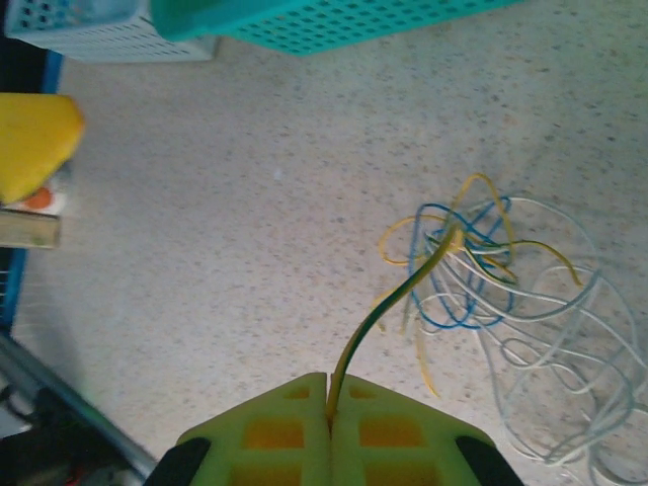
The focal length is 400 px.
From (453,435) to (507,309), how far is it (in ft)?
0.568

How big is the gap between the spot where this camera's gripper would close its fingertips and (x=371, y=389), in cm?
1.6

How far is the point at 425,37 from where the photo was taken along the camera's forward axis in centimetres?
25.8

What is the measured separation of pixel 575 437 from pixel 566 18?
0.723 feet

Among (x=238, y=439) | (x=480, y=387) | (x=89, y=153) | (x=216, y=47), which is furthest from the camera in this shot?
(x=89, y=153)

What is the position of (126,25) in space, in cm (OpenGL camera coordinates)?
(-16.3, 18.1, -32.0)

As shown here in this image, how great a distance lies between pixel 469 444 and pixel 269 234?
0.269 metres

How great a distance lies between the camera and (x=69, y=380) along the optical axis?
1.553ft

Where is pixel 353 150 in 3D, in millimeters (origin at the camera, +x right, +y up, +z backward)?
(20, 69, -281)

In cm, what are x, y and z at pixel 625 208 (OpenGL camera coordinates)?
(14.7, 1.9, -19.2)

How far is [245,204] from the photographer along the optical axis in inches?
13.20

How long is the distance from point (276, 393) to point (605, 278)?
188 millimetres

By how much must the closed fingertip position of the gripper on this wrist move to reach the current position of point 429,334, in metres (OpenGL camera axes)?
(0.062, -0.018, -0.147)

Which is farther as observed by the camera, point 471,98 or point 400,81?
point 400,81

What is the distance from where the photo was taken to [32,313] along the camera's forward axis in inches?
21.48

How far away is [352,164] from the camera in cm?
28.1

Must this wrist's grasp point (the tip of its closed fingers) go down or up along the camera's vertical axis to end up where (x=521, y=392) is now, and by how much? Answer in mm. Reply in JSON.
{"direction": "down", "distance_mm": 43}

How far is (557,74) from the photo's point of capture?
21.4cm

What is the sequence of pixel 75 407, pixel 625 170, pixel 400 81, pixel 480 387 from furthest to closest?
pixel 75 407 → pixel 400 81 → pixel 480 387 → pixel 625 170

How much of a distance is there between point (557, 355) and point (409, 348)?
80 mm

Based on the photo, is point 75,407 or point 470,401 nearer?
point 470,401

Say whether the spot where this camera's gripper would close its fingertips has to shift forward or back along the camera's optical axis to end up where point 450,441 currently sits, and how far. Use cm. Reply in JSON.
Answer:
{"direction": "back", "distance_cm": 3.1}

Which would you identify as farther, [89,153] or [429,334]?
[89,153]

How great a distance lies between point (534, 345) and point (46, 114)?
0.896 feet

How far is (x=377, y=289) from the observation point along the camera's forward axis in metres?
0.262

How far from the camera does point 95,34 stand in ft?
1.195

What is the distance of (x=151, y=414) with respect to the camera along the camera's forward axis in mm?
380
